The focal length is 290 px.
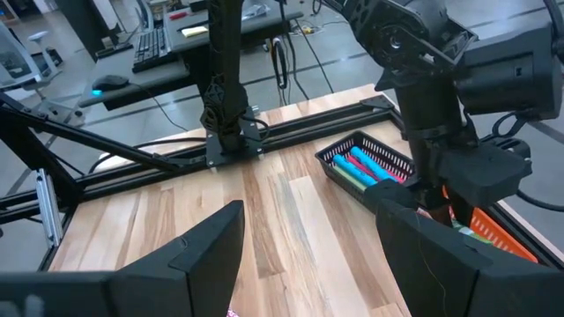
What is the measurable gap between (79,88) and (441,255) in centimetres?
397.0

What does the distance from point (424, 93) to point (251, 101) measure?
7.851 ft

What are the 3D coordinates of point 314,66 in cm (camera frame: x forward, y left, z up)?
(294.1, -32.4, 96.1)

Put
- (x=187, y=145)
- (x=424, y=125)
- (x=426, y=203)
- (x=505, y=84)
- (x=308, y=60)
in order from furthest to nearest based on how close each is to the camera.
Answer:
(x=308, y=60)
(x=187, y=145)
(x=426, y=203)
(x=424, y=125)
(x=505, y=84)

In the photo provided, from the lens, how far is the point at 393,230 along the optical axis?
92 millimetres

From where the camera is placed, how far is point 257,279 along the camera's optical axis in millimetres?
419

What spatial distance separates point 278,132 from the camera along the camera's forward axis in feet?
2.22

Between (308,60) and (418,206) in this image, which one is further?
(308,60)

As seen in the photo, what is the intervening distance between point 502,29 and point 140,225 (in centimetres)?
371.4

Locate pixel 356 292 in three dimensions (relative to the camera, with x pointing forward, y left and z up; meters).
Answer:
(0.382, -0.099, -0.179)

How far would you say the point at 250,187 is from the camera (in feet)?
1.86

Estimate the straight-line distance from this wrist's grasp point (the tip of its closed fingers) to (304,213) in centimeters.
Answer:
39.7

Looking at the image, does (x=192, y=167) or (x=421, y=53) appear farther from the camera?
(x=192, y=167)

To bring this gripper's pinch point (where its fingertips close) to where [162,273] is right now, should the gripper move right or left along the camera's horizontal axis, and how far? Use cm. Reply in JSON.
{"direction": "left", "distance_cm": 3.5}

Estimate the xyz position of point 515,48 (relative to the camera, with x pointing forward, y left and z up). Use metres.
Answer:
(0.227, -0.187, 0.089)

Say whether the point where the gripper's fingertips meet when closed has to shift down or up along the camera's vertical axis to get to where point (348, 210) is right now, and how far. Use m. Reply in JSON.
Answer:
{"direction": "down", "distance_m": 0.068}

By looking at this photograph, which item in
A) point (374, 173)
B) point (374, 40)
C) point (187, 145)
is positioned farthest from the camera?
point (187, 145)

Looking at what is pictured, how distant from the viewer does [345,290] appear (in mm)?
387

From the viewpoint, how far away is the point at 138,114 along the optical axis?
2.77 m

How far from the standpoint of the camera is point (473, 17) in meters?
3.23

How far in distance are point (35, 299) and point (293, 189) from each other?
51.1 centimetres

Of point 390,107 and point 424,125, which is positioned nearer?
point 424,125

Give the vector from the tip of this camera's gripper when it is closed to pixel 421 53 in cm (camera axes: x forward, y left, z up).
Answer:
(14.6, -11.4, 11.4)

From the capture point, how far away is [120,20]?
4.41 meters

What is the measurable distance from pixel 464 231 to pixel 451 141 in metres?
0.13

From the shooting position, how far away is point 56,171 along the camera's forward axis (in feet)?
1.84

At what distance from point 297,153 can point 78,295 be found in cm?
59.1
